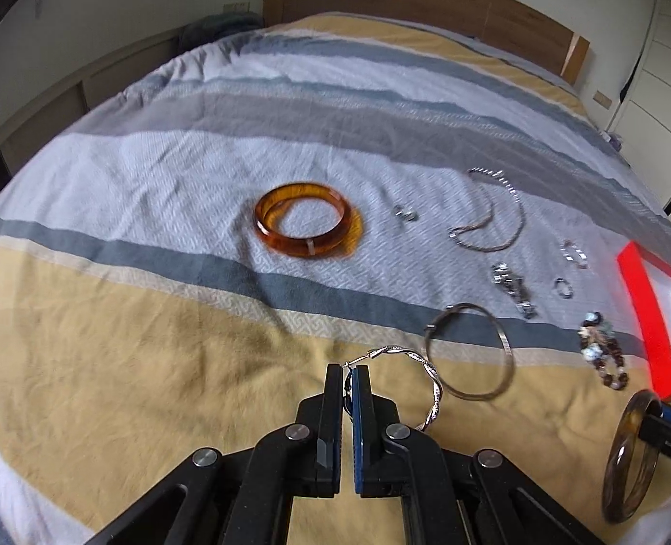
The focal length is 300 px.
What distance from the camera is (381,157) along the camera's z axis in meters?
0.302

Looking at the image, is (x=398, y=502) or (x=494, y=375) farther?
(x=494, y=375)

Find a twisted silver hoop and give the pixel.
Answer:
(432, 374)

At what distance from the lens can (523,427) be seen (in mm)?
139

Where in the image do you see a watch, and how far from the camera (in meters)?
(513, 288), 0.207 meters

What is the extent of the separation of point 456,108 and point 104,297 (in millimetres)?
569

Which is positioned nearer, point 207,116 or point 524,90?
point 207,116

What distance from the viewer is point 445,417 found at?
0.475ft

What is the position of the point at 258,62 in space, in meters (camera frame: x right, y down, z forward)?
(-0.189, -0.511, 0.569)

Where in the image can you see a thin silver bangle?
(473, 348)

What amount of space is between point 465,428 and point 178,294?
191 millimetres

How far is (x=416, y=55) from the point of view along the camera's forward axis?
0.820m

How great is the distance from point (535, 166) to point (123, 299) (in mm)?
507

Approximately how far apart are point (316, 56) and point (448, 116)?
0.459 m

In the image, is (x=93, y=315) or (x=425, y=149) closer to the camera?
(x=93, y=315)

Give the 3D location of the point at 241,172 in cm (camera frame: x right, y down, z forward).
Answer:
(-8.8, -9.6, 26.0)

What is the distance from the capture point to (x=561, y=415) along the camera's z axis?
5.65 inches

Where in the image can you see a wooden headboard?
[436,6]

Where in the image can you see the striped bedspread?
[147, 200]

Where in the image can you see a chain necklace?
(494,209)

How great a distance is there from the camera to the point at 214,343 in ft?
0.509

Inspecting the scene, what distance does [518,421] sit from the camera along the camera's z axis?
0.143m

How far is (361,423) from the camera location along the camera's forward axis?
0.262 ft
